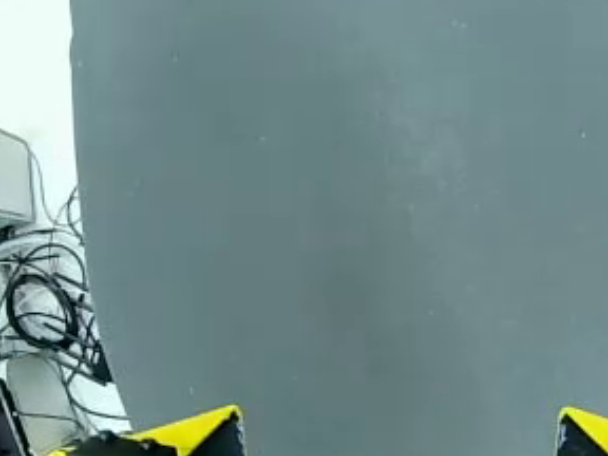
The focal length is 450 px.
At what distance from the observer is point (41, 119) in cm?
106.6

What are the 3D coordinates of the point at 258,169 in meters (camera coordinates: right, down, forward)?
(-0.034, -0.043, 0.326)

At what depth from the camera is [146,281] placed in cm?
32.6

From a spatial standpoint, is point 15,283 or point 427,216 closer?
point 427,216

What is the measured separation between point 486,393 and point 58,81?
1.259m

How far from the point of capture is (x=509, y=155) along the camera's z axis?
312mm

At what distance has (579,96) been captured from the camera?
1.026 ft

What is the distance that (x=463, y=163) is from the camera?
315 mm

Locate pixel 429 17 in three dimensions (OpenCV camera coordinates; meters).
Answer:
(0.097, -0.176, 0.329)

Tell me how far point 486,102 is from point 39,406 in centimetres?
104.2

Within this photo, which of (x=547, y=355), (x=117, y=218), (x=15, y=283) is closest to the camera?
(x=547, y=355)

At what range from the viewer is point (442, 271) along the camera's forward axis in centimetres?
30.8

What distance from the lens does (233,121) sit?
0.332m

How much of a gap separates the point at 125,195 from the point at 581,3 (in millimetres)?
440

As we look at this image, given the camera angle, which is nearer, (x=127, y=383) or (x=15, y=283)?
(x=127, y=383)

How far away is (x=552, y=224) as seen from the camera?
0.304 m

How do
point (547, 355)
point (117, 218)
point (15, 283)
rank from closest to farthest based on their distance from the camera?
point (547, 355)
point (117, 218)
point (15, 283)

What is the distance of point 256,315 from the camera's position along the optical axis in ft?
1.036

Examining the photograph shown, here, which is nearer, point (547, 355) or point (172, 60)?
point (547, 355)

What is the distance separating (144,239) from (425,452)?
0.879 ft

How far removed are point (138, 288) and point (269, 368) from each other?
0.118 m

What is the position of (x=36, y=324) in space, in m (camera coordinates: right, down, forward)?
(-0.719, 0.236, 1.001)

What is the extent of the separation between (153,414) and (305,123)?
0.832ft
